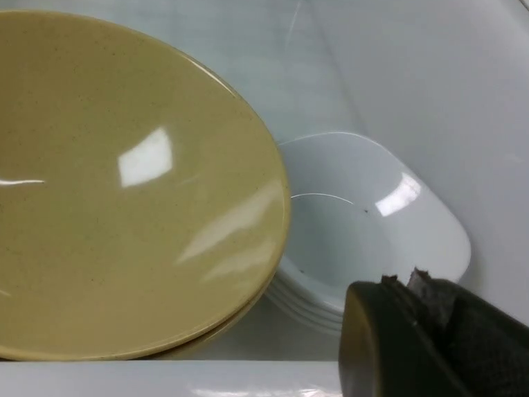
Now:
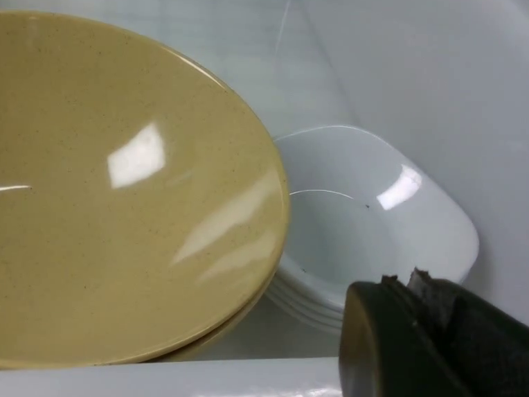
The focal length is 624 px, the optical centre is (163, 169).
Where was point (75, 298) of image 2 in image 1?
[82, 290]
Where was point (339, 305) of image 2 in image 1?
[336, 307]
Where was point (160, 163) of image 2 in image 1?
[169, 165]
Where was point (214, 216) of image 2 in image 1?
[218, 218]
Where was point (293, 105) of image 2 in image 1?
[299, 108]
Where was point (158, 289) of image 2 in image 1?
[163, 286]
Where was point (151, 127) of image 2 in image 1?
[161, 129]
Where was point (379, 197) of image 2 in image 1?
[378, 203]
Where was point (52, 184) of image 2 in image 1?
[64, 179]
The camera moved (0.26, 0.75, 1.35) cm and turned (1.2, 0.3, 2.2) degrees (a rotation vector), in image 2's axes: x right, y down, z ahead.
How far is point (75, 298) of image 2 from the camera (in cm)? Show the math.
In image 1: (82, 290)
Lens distortion: small
Corrected for the turn = (82, 290) rotated by (-1.2, -0.3, -2.2) degrees = (83, 307)
Disparity in y = 307 - 298 = 9 px, too small to triangulate
Depth ≈ 30.9 cm
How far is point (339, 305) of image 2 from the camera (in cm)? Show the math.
In image 1: (336, 307)
Lens distortion: small
Corrected for the turn = (336, 307) rotated by (-1.2, -0.3, -2.2) degrees = (339, 314)
Disparity in y = 314 - 305 = 9 px, too small to triangulate
Depth ≈ 30.4 cm
